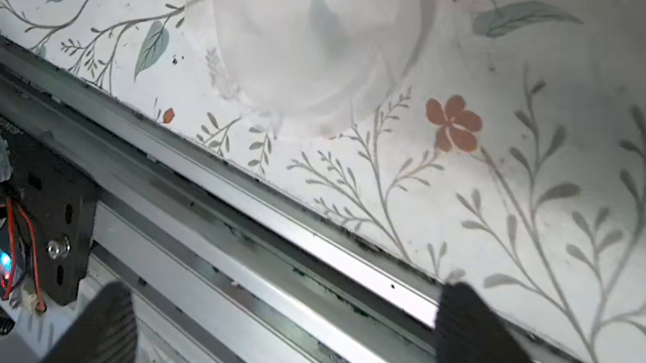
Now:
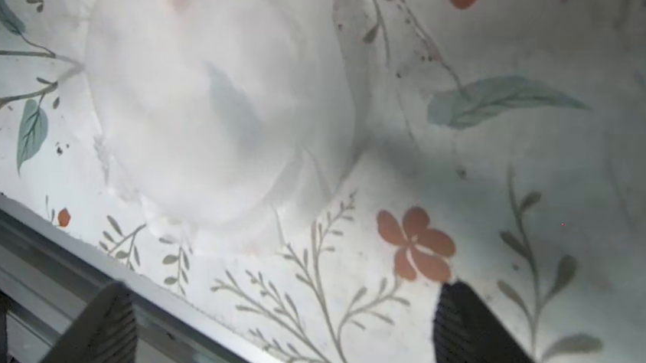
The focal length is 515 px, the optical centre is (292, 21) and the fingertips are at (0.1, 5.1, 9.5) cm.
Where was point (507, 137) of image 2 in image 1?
[526, 43]
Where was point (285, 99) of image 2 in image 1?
[368, 18]
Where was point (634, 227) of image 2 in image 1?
[606, 104]
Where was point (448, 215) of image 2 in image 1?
[479, 100]
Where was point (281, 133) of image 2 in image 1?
[361, 43]
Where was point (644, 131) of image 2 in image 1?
[617, 37]
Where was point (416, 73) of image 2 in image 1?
out of view
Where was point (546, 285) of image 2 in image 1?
[544, 148]
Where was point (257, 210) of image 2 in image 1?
[335, 100]
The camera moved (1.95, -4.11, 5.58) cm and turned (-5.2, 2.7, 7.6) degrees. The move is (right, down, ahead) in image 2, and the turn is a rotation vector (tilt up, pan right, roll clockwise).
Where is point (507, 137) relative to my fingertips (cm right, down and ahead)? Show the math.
Same point in image 1: (526, 43)
Lens distortion: small
Without the rotation = (526, 43) rotated by (5.2, -2.7, -7.6) degrees = (496, -33)
Shift in y = -33 - 137 = -170 px
Pixels from centre = -33 - 21 = -54 px
Depth = (focal length · move down - pixels from centre · move ahead) / shift = (515 · (-4.11) - (-54) · 5.58) / (-170) = (-2116.65 - (-301.32)) / (-170) = -1815.33 / (-170) = 10.7 cm
Right of the camera = (x - centre x) · depth / focal length = (507 - 292) · 10.7 / 515 = 4.5 cm
Down from the camera = (y - centre y) · depth / focal length = (137 - 21) · 10.7 / 515 = 2.4 cm
Offset = (right, down, depth) - fingertips = (4.5, 2.4, 10.7) - (0.1, 5.1, 9.5) = (4.4, -2.7, 1.2) cm
Between the fingers? no
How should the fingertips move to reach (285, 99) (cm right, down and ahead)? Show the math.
Same point in image 1: (368, 18)
Lens distortion: small
Without the rotation = (368, 18) rotated by (5.2, -2.7, -7.6) degrees = (340, -37)
Shift in y = -37 - 99 = -136 px
Pixels from centre = -37 - 21 = -58 px
Depth = (focal length · move down - pixels from centre · move ahead) / shift = (515 · (-4.11) - (-58) · 5.58) / (-136) = (-2116.65 - (-323.64)) / (-136) = -1793.01 / (-136) = 13.2 cm
Right of the camera = (x - centre x) · depth / focal length = (285 - 292) · 13.2 / 515 = -0.2 cm
Down from the camera = (y - centre y) · depth / focal length = (99 - 21) · 13.2 / 515 = 2.0 cm
Offset = (right, down, depth) - fingertips = (-0.2, 2.0, 13.2) - (0.1, 5.1, 9.5) = (-0.3, -3.1, 3.7) cm
Between the fingers? no
